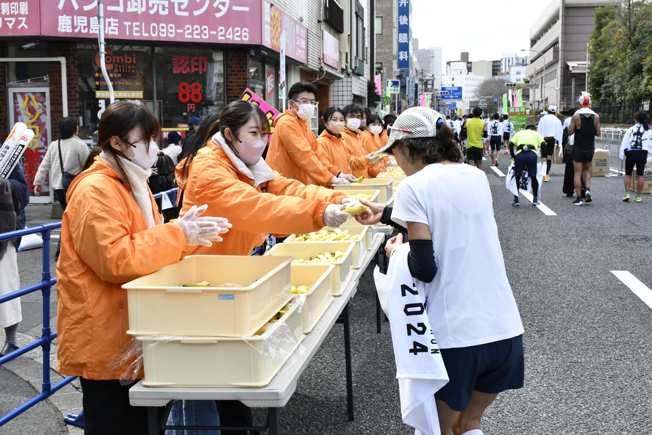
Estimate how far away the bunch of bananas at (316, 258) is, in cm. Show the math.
Opposite edges: (294, 261), (342, 256)
True size ≈ 33.8 cm
Apparent size = √((342 - 294)² + (261 - 256)²) = 48 px
Focal length ≈ 660 px
Depth = focal length · true size / apparent size = 660 · 33.8 / 48 = 464.7 cm
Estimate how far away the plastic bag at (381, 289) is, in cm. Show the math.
Opposite edges: (375, 265), (388, 318)
True size ≈ 25.4 cm
Apparent size = √((388 - 375)² + (318 - 265)²) = 55 px
Depth = focal length · true size / apparent size = 660 · 25.4 / 55 = 304.8 cm
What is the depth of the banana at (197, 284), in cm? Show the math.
Opposite edges: (183, 285), (209, 283)
True size ≈ 12.6 cm
Apparent size = √((209 - 183)² + (285 - 283)²) = 26 px
Depth = focal length · true size / apparent size = 660 · 12.6 / 26 = 319.8 cm
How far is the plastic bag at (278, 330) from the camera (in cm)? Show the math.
Opposite edges: (248, 344), (304, 294)
True size ≈ 33.2 cm
Apparent size = √((304 - 248)² + (344 - 294)²) = 75 px
Depth = focal length · true size / apparent size = 660 · 33.2 / 75 = 292.2 cm
